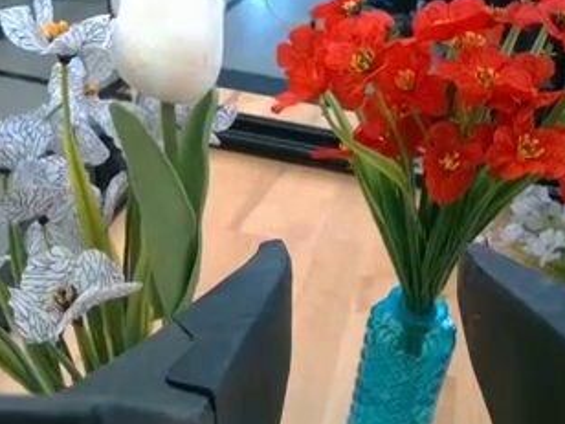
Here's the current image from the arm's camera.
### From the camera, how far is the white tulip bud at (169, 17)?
Approximately 173 millimetres.

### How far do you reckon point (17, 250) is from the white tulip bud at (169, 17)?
Approximately 92 millimetres.

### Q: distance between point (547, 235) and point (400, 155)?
Approximately 391 millimetres.

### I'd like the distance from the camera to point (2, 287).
Approximately 201 millimetres.

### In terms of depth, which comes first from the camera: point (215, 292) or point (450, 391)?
Point (215, 292).

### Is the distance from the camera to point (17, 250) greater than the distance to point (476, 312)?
Yes.

